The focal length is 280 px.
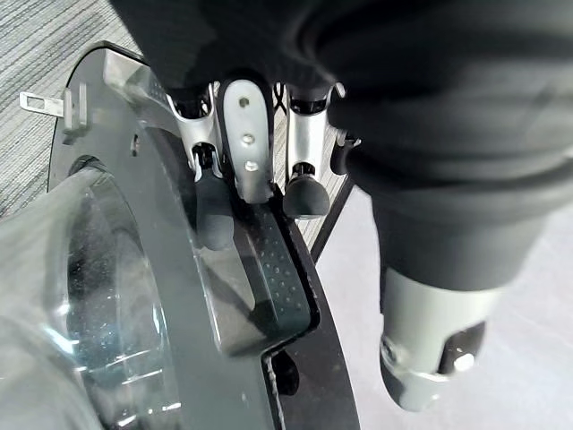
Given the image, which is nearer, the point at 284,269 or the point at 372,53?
the point at 372,53

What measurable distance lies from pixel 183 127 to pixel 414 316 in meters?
0.101

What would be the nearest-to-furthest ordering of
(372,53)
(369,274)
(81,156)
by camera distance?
(372,53)
(81,156)
(369,274)

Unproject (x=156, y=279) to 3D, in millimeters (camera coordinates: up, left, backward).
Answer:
(-23, 68, -139)

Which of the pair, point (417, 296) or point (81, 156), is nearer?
point (417, 296)

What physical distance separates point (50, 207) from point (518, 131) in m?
0.265

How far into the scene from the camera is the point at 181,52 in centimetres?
6.7

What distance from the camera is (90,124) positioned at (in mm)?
193

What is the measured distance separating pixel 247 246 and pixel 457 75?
100mm

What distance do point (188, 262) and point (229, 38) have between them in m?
0.087

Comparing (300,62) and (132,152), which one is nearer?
(300,62)

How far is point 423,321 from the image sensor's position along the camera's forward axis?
6.3 cm

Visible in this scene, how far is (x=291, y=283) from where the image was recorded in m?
0.117

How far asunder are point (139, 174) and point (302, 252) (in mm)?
95

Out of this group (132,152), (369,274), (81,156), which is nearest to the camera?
(132,152)

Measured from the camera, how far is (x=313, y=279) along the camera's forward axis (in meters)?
0.117

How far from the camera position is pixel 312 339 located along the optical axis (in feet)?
0.363

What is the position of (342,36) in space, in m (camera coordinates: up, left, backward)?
(0.034, -0.008, -0.048)

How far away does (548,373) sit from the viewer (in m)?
0.562

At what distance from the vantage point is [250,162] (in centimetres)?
10.2

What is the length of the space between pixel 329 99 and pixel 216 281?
3.41 inches

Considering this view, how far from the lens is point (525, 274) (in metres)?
0.678

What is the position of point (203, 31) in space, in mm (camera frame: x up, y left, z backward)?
(43, 19, -60)
